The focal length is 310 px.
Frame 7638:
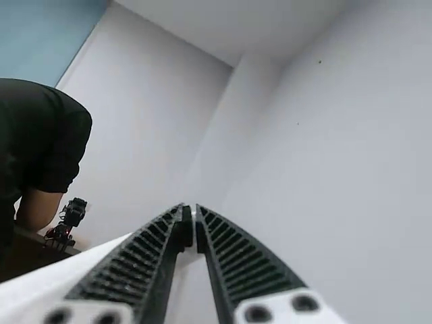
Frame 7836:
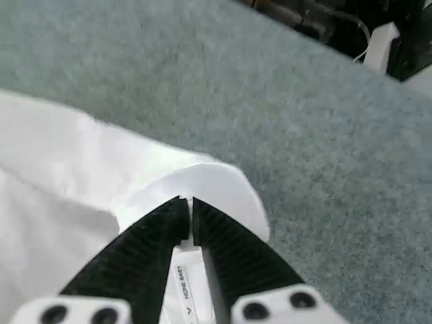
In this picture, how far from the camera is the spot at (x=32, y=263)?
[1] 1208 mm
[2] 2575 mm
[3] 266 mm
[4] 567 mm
[3] 266 mm
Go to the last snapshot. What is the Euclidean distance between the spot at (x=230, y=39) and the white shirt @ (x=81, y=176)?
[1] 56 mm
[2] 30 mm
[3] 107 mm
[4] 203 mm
[4] 203 mm
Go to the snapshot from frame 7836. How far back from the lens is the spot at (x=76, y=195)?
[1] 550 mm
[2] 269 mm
[2] 269 mm
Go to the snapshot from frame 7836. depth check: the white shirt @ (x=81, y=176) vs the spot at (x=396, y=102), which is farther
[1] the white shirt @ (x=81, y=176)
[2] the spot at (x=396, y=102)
[2] the spot at (x=396, y=102)
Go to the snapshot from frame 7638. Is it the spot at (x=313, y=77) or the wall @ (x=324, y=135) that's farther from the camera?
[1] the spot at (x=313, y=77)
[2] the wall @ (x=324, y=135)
[1] the spot at (x=313, y=77)
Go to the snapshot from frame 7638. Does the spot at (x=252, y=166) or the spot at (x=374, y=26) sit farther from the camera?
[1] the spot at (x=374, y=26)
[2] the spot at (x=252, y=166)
[2] the spot at (x=252, y=166)
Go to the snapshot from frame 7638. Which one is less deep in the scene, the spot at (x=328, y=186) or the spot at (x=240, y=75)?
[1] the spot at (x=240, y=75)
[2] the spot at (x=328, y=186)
[2] the spot at (x=328, y=186)
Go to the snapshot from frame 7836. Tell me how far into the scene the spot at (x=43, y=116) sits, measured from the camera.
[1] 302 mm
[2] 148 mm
[1] 302 mm
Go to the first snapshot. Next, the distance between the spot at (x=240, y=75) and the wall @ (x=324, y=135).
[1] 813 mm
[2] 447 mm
[1] 813 mm
